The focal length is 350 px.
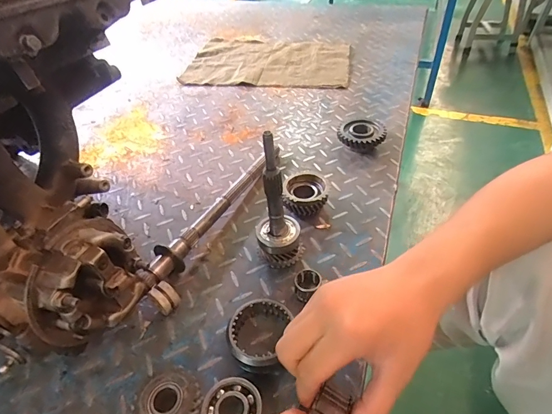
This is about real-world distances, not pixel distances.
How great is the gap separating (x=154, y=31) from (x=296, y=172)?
30.39 inches

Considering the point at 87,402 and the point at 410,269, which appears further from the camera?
the point at 87,402

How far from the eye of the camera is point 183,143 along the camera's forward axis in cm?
64.9

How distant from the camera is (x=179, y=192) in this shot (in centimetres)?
54.7

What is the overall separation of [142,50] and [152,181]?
1.819ft

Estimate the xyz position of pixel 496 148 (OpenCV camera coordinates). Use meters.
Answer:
(1.029, -0.272, 1.646)

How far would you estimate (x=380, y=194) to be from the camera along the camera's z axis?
20.19 inches

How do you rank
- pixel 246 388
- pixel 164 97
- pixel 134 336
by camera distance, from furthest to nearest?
pixel 164 97
pixel 134 336
pixel 246 388

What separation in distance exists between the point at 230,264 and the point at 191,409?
177 mm

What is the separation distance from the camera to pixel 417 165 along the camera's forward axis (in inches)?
63.12

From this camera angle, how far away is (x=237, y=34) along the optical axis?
1021 mm

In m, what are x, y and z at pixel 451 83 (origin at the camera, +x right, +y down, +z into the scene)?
(1.036, -0.727, 2.076)

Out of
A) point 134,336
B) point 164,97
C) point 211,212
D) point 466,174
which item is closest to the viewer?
point 134,336

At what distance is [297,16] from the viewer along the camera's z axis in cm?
108.5

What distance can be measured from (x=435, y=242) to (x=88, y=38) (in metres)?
0.423

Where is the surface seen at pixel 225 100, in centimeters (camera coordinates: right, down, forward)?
(-10.8, -22.9, 75.5)

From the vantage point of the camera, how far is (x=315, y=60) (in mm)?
867

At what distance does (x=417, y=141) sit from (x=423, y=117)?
223mm

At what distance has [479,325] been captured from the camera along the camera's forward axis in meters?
0.405

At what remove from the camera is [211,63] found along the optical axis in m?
0.889

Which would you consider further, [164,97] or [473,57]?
[473,57]

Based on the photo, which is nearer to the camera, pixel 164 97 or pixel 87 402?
pixel 87 402

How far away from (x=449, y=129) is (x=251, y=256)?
163.5cm
